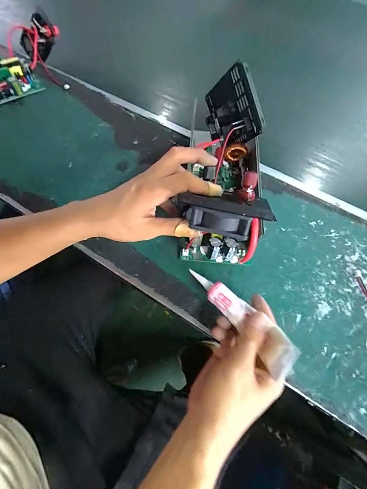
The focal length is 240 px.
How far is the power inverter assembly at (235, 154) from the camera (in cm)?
31.4
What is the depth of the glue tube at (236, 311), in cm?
24.7
